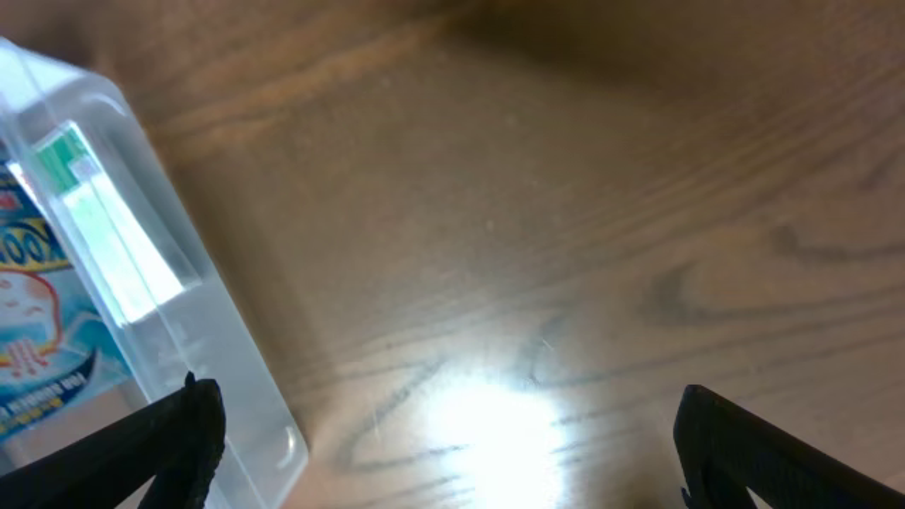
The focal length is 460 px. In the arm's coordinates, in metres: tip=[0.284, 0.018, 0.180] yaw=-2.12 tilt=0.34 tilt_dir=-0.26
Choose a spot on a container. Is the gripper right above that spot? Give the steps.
Container: at (86, 164)
Spot straight below the gripper: (481, 277)
Error right in the picture ≈ -0.236 m
Error up in the picture ≈ 0.069 m
Picture right, in the arm's axes = (cos(yaw), sin(yaw)) = (cos(-2.12), sin(-2.12)) = (-0.522, -0.853)
Picture up, in the arm's axes = (-sin(yaw), cos(yaw)) = (0.853, -0.522)
Move = error right × picture right + error up × picture up = -0.236 × (-0.522, -0.853) + 0.069 × (0.853, -0.522) = (0.182, 0.165) m
New position = tip + move = (0.284, 0.018) + (0.182, 0.165) = (0.466, 0.183) m
Distance to move = √(0.182² + 0.165²) = 0.246 m
Lined up (within 0.02 m)? 0.246 ≥ 0.02, so no
